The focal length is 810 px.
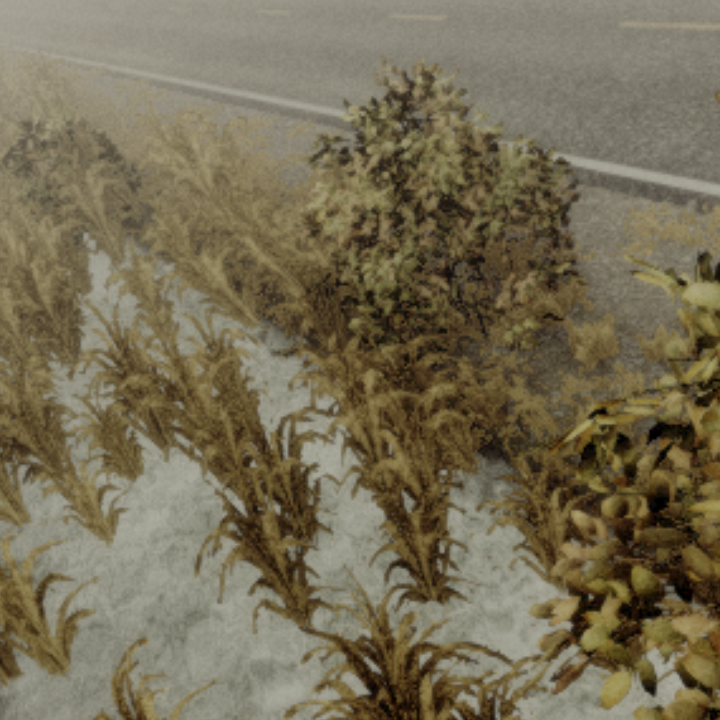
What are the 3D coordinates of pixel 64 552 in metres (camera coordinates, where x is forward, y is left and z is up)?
(7.68, 2.87, -1.83)

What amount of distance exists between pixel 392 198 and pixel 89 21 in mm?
26155

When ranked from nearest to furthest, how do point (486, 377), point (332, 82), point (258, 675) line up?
point (258, 675)
point (486, 377)
point (332, 82)

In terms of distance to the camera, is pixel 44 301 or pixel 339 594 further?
pixel 44 301

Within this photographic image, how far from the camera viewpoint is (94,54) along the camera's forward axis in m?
23.7

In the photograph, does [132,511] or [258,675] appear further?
[132,511]

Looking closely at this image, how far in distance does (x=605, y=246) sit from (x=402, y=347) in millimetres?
3533

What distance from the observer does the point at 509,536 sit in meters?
6.57

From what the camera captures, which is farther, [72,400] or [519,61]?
[519,61]

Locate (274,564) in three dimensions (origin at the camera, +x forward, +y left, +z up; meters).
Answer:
(5.79, 0.63, -1.44)

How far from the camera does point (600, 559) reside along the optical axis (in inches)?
122

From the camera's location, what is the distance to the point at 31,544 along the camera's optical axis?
25.8 feet

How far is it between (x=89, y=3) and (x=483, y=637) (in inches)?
1300

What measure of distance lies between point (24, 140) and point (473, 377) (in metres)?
8.61

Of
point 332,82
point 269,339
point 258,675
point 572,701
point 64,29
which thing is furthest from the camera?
point 64,29

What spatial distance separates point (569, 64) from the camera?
1207cm

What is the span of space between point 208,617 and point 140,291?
172 inches

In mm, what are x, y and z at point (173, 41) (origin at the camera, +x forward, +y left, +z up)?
(21547, 5224, 8819)

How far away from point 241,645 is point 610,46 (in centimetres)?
1011

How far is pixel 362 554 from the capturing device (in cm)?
681

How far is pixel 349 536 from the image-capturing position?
6.99m

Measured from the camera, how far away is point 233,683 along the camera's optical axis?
6.15 metres

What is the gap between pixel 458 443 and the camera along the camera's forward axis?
6850 millimetres
